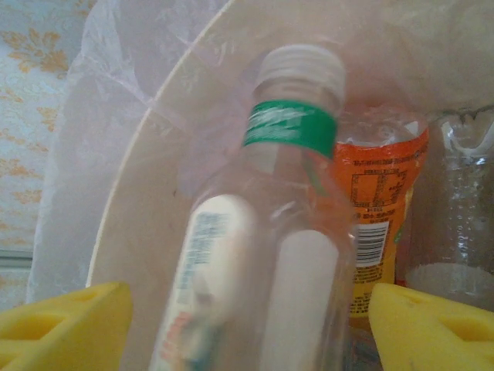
Q1. In the image from the wrist camera, what shift lines the gripper up on the green label located at (x=294, y=123)? Answer in a sentence.
A1. Shift 17 mm right and 42 mm up.

Q2. How far should you strafe to line up with the white barcode label located at (x=371, y=239)? Tell me briefly.
A2. Approximately 67 mm right.

Q3. What is the depth gap between the gripper fingertips and the white barcode label located at (x=371, y=239), along the approach direction only? Tell me briefly.
A3. Around 68 mm to go.

Q4. Quick check: fingertips to the green label located at (x=294, y=123), along the approach axis, how far? Tell me briefly.
A4. 46 mm forward.

